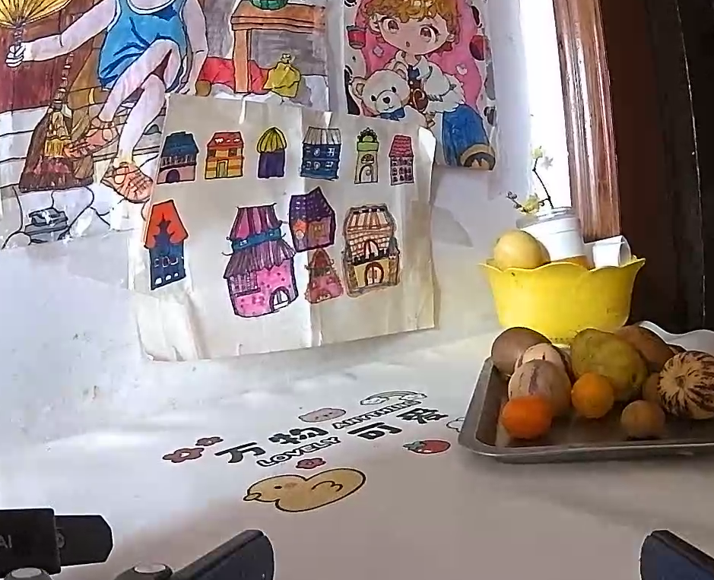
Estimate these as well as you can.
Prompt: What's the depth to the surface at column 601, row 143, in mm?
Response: approx. 731 mm

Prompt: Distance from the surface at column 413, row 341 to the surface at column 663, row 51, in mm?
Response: approx. 665 mm

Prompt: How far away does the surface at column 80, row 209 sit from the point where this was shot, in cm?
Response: approx. 47.6 cm

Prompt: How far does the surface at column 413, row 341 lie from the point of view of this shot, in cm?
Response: approx. 69.5 cm

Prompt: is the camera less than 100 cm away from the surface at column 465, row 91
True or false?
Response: true

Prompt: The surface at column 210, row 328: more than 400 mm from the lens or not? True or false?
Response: true

